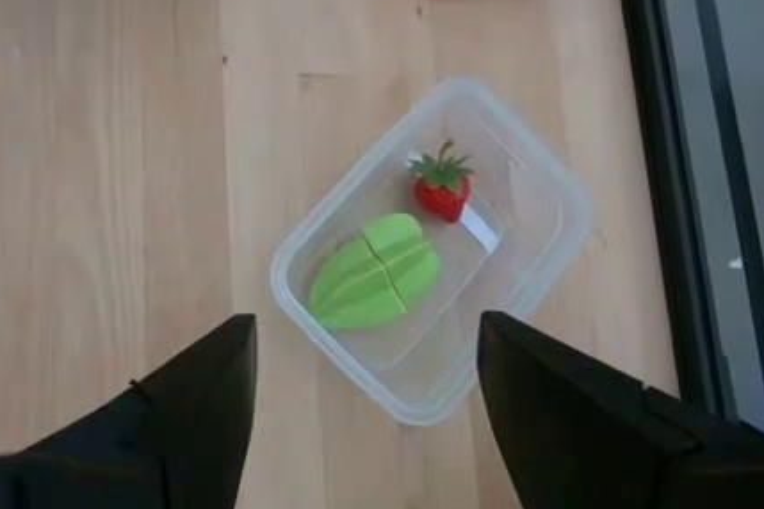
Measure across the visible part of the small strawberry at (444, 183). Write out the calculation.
Real size ~ 3.9 cm
Edges: (428, 155), (460, 211)
Size in the image = sqrt((460 - 428)**2 + (211 - 155)**2) = 64 px
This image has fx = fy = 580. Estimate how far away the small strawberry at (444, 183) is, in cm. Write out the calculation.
Depth = focal length * real size / size in the image = 580 * 3.9 / 64 = 35.3 cm
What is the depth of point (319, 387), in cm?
33.0
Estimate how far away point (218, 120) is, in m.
0.34
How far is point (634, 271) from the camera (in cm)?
39.7
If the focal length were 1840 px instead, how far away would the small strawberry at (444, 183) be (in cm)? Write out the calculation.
Depth = focal length * real size / size in the image = 1840 * 3.9 / 64 = 112.1 cm
